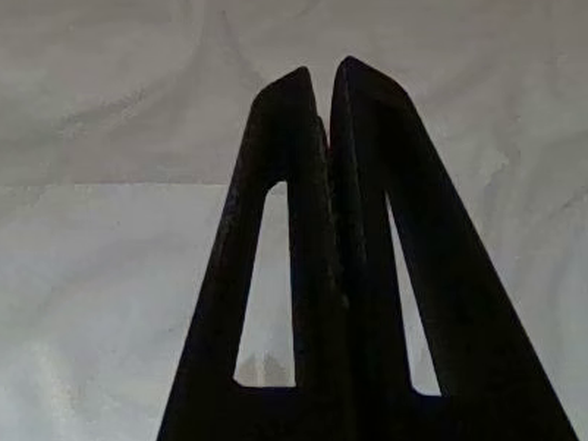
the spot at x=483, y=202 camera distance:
44.1 centimetres.
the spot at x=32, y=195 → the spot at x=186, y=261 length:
8.3 centimetres.
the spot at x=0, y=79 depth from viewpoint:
49.1 centimetres.
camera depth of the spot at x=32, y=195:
43.5 centimetres.
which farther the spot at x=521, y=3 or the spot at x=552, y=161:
The spot at x=521, y=3.
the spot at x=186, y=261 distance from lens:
41.2 centimetres.
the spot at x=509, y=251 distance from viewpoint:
42.6 centimetres.
